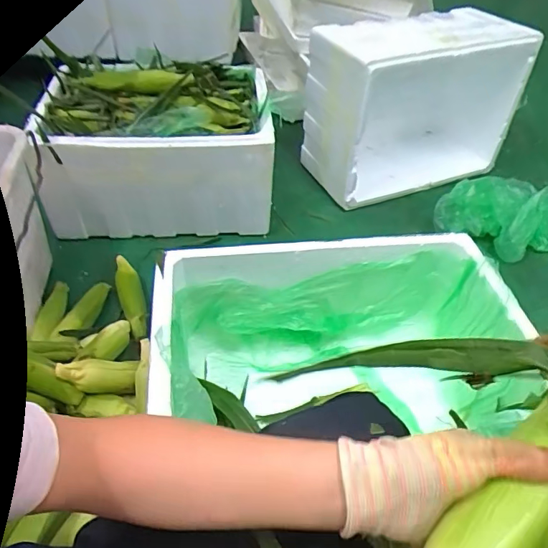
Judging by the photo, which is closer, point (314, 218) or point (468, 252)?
point (468, 252)

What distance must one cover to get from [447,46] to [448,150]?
41.6 centimetres

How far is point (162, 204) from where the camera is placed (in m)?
1.18

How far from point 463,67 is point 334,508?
1261 mm

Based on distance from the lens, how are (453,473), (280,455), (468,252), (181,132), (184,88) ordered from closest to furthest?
(453,473), (280,455), (468,252), (181,132), (184,88)

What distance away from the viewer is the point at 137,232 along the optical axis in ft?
4.14

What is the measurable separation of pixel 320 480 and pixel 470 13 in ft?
4.91

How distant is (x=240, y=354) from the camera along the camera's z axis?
3.270 ft

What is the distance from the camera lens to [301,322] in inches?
37.28

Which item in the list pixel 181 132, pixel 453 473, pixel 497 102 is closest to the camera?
pixel 453 473

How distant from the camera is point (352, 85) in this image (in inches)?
45.47

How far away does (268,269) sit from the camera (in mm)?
875

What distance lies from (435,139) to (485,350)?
1313mm

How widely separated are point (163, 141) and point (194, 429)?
2.822 feet

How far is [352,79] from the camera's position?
3.776ft

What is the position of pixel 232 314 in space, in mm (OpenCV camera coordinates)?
(-81, 79, 921)

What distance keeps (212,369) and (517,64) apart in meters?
1.15

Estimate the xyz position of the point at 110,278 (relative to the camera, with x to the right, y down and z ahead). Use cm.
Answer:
(-40.3, 1.2, 116.3)

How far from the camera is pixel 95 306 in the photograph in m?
1.09

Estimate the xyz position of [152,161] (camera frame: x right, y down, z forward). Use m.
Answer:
(-0.280, -0.259, 1.086)

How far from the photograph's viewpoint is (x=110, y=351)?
0.91 meters

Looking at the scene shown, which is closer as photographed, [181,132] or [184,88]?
[181,132]
